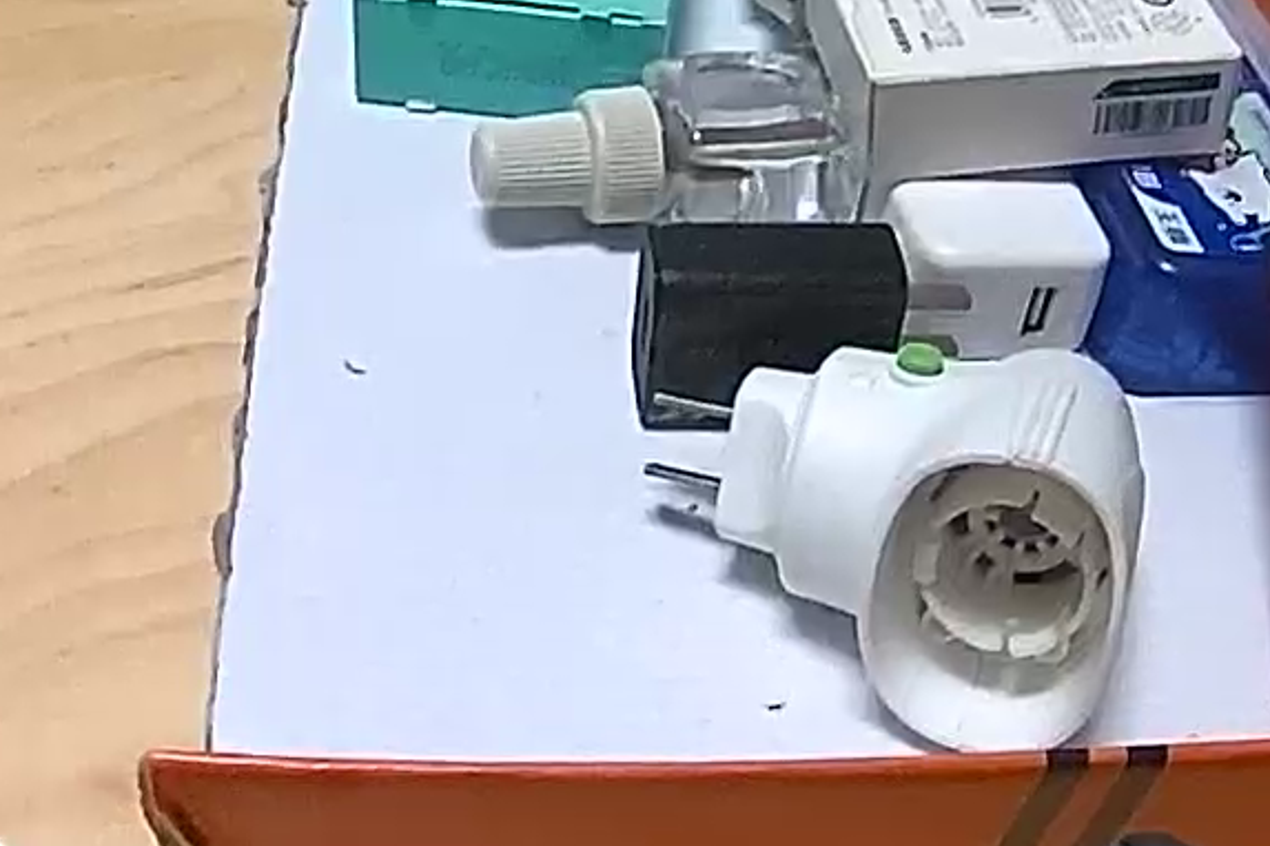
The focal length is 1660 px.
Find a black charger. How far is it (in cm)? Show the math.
Position in the image: (767, 313)
Opposite edges: (632, 326), (900, 326)
Apparent size = 900 − 632 = 268 px
True size ≈ 4.7 cm
Depth = focal length × true size ÷ apparent size = 1660 × 4.7 ÷ 268 = 29.1 cm
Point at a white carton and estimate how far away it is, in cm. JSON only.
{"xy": [1025, 25], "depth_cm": 30.6}
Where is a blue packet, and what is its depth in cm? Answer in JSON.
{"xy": [1182, 271], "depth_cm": 30.0}
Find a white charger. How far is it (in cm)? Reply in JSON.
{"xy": [989, 271], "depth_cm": 30.4}
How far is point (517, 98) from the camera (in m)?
0.363
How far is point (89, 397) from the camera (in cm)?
30.1
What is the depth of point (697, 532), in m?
0.285
